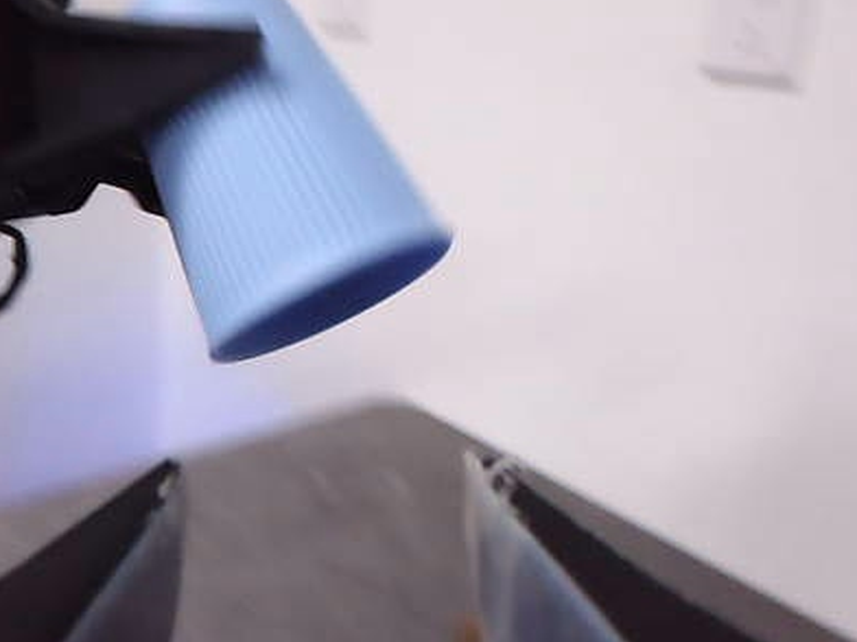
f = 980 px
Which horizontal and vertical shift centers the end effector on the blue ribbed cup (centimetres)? left: 1.2, then up: 0.2
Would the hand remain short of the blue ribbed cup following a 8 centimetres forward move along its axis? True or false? True.
